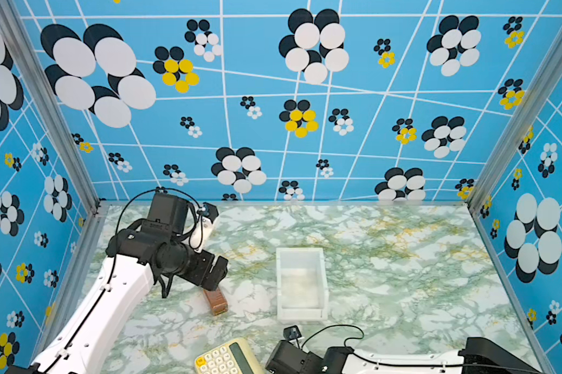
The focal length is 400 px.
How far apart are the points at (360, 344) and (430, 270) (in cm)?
30.5
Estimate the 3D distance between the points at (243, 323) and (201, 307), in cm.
11.4
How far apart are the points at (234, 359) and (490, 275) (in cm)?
70.5
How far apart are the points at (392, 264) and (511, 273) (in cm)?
32.8
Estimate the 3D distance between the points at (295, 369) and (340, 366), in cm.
8.6
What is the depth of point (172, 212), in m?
0.637
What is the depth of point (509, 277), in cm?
109.8
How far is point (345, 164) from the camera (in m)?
1.170
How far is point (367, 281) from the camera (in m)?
1.050
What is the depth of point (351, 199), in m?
1.263
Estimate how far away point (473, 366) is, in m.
0.495
